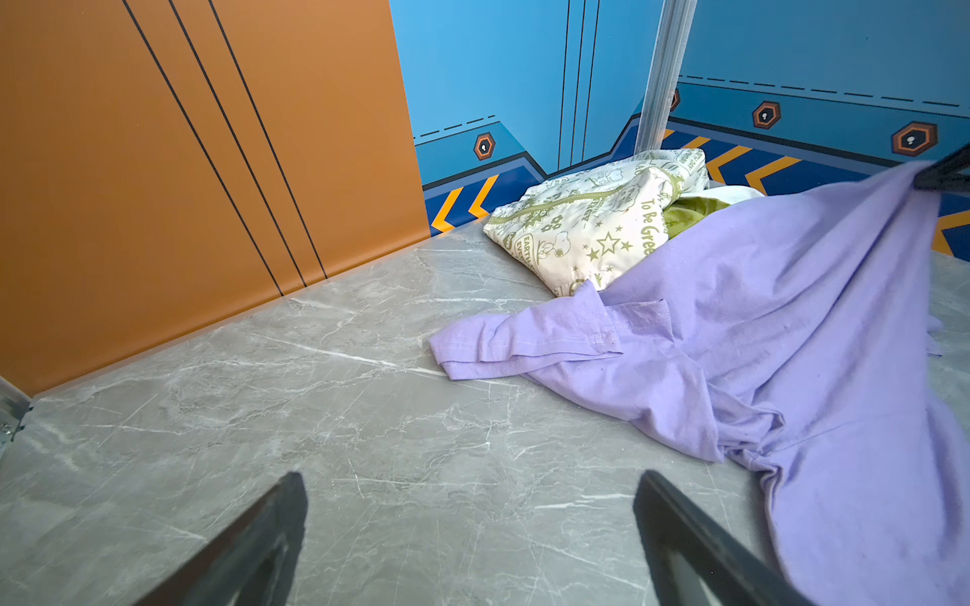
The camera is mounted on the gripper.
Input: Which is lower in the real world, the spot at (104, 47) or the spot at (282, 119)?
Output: the spot at (282, 119)
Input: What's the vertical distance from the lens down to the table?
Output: 31 centimetres
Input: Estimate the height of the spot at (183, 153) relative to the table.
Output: 20 centimetres
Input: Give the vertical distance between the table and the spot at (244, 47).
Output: 29 centimetres
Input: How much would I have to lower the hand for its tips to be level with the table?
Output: 22 centimetres
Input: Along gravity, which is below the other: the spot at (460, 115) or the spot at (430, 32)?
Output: the spot at (460, 115)
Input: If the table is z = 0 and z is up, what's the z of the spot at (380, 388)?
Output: 0 centimetres
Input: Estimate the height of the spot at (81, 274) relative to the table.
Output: 10 centimetres
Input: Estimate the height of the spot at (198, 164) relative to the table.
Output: 18 centimetres
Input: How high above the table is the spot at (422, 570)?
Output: 0 centimetres
